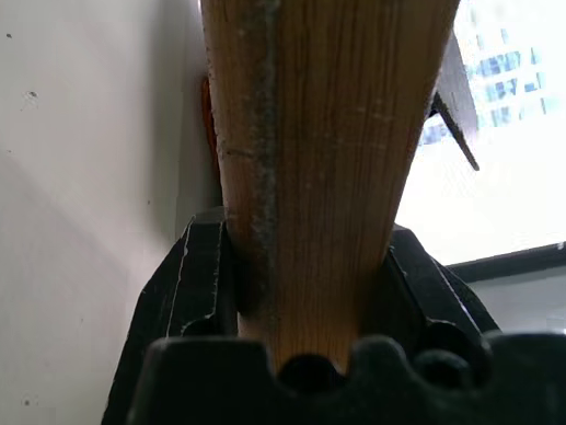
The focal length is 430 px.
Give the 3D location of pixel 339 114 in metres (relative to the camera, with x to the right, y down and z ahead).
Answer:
(0.008, -0.014, 0.063)

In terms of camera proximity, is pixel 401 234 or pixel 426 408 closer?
pixel 426 408

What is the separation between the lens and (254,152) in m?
0.064

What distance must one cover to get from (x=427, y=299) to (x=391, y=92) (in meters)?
0.032

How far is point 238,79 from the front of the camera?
64mm

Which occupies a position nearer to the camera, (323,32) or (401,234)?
(323,32)

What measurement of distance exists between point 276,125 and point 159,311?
0.033 meters

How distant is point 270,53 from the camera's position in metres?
0.062

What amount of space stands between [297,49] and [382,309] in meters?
0.048

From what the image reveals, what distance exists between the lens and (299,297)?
81 mm

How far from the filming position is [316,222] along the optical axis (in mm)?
69

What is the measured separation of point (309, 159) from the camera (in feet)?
0.206

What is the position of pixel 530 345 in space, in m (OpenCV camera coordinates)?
(0.033, 0.018, 0.058)

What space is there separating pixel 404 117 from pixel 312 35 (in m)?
0.018

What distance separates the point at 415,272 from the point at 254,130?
0.037 metres

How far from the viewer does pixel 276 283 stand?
79 millimetres

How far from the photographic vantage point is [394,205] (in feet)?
0.233

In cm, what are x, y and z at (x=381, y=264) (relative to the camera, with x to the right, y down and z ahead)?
(1.8, 1.0, 8.1)

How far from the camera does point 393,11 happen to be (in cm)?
6.1

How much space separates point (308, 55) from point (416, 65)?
0.053ft
